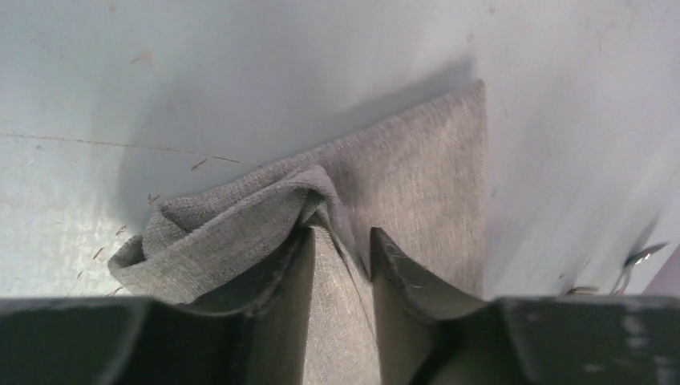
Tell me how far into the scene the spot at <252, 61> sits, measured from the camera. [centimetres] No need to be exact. I'd say 12 centimetres.
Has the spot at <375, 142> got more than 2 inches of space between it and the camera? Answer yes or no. yes
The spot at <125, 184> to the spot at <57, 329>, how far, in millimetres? It's about 94 millimetres.
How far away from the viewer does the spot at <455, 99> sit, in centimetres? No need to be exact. Around 16 centimetres.
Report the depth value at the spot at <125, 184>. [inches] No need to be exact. Close to 4 inches.
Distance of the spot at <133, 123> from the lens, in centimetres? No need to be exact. 11 centimetres.
